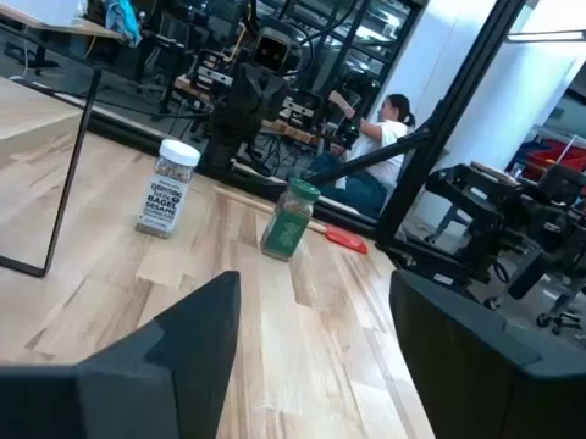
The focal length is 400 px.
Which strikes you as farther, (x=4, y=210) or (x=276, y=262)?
(x=276, y=262)

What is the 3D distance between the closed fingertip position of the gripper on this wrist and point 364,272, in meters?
0.57

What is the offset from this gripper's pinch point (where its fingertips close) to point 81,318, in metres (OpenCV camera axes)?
(-0.181, 0.062, 0.208)

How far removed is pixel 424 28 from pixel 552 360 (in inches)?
141.03

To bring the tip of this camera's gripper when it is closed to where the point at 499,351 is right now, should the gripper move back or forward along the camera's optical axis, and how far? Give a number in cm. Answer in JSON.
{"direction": "back", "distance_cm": 4.6}

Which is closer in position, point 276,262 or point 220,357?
point 220,357

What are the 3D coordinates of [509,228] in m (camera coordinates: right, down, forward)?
(0.450, 0.019, 0.827)

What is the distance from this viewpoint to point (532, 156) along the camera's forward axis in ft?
11.10

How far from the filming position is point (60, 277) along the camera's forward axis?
0.35 m

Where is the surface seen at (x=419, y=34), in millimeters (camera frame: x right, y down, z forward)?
(1001, -1468, 3156)

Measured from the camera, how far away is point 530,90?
10.567 ft

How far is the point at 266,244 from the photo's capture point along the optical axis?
1.835 ft

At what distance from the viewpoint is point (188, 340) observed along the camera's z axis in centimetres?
6.7

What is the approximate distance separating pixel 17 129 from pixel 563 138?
12.979 feet

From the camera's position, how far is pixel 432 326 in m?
0.08

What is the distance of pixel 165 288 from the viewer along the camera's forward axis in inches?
15.73

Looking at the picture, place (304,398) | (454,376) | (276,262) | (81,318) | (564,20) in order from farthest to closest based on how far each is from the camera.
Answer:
(564,20) > (276,262) > (304,398) > (81,318) > (454,376)

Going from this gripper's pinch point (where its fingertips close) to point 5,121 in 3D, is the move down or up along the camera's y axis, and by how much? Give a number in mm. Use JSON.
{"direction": "up", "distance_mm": 71}

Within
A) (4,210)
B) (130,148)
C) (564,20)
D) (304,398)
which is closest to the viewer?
(304,398)

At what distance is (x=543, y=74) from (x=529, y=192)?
301.3cm

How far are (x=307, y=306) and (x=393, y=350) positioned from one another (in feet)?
0.39

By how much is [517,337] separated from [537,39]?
12.413 feet

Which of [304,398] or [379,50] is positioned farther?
[379,50]

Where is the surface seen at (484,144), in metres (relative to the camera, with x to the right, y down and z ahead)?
(1.616, -0.635, 3.374)

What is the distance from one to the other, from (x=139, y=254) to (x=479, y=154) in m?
3.50

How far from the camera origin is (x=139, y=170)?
0.64m

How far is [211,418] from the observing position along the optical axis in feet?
0.26
